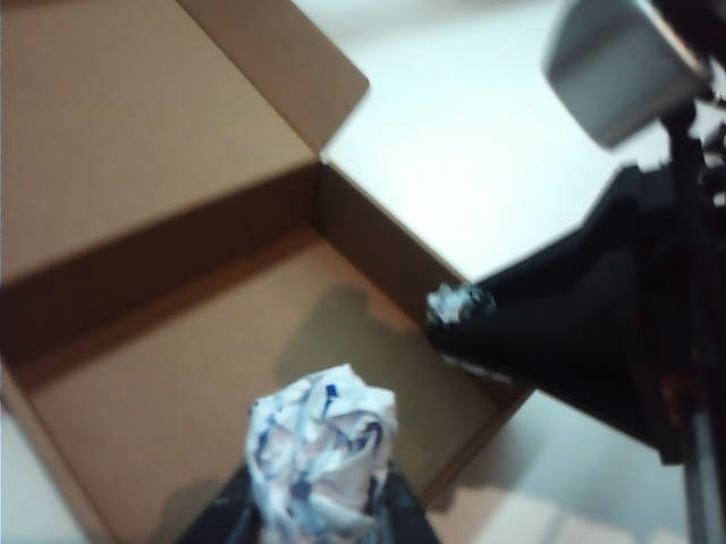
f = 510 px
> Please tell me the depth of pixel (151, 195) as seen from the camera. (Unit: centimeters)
27.5 cm
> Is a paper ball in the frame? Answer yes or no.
yes
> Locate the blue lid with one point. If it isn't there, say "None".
None
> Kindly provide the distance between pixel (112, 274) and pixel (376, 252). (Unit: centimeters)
15.4 cm
